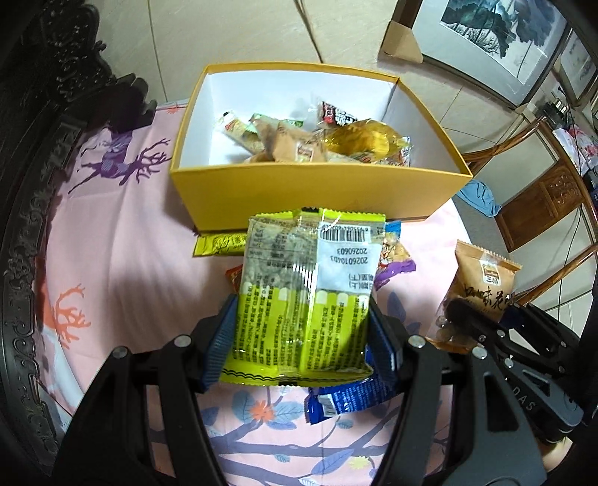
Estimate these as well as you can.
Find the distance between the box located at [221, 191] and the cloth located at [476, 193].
958 mm

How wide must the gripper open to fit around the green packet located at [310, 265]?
61 mm

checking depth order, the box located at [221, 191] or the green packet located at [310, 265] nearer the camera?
The green packet

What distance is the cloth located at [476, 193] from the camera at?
712 mm

